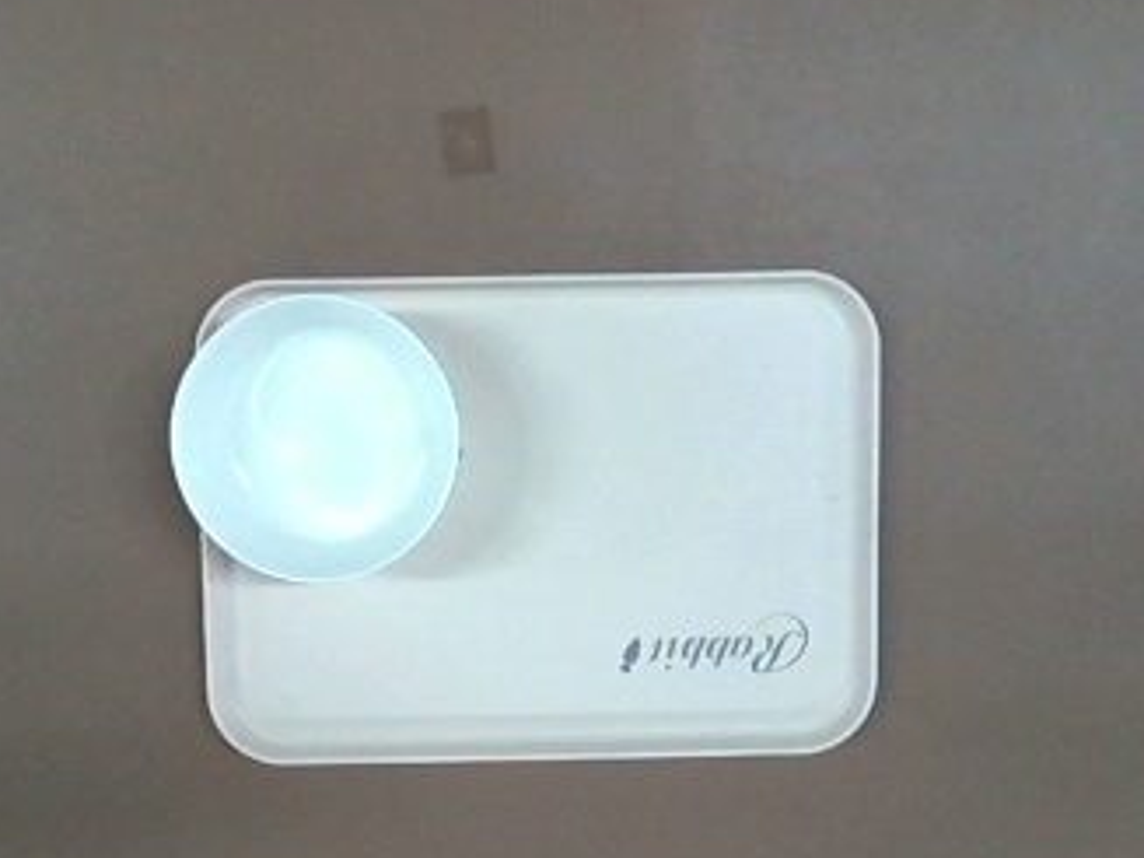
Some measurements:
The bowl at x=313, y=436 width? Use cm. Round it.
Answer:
12cm
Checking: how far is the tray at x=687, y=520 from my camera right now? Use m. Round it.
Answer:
0.62m
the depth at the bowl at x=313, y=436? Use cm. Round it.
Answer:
60cm
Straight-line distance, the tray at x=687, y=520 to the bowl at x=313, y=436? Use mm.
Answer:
173mm
